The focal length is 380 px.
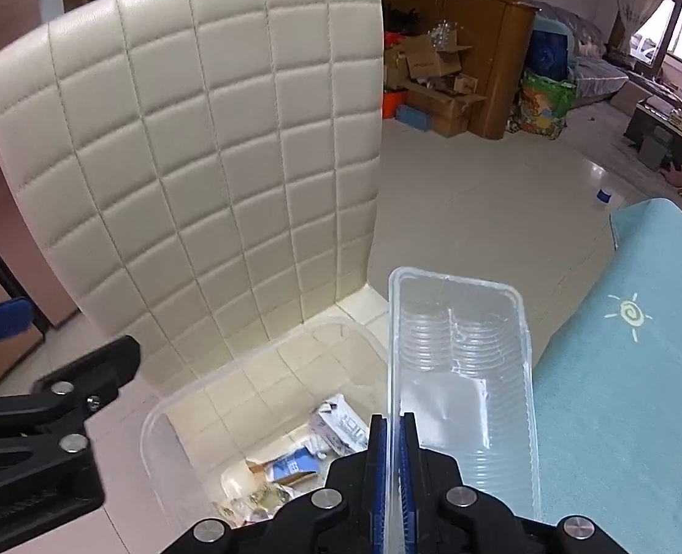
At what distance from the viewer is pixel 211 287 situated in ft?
1.40

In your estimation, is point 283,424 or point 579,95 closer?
point 283,424

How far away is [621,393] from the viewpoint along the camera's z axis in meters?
0.18

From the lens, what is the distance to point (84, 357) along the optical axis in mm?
105

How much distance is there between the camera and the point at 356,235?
0.53m

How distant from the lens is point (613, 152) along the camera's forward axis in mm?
2153

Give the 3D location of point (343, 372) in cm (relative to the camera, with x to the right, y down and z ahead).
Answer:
(0.2, 11.3, 43.8)

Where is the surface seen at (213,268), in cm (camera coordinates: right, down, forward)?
(-14.5, -1.3, 41.3)

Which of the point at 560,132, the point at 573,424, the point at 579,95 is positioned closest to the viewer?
the point at 573,424

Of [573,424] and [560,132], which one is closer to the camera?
[573,424]

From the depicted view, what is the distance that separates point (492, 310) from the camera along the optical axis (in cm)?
14.6

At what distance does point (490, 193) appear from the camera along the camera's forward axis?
1.62 meters

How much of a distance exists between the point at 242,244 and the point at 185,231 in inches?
3.05

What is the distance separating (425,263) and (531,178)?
942 millimetres

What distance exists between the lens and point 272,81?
326 mm

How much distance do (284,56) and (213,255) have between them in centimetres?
22.1

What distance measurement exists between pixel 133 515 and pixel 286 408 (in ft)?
2.27
